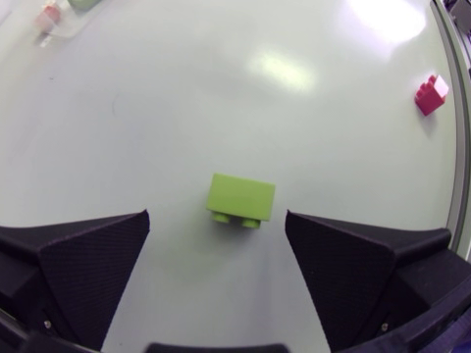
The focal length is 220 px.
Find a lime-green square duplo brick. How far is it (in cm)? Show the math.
Location: (239, 195)
Edge pixels: (209, 195), (271, 207)
Apparent size = √((271 − 209)² + (207 − 195)²) = 63 px
Physical size ≈ 3.1 cm
Depth = focal length × physical size / apparent size = 220 × 3.1 / 63 = 10.8 cm
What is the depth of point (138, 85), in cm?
16.6
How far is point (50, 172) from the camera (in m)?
0.152
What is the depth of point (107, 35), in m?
0.188
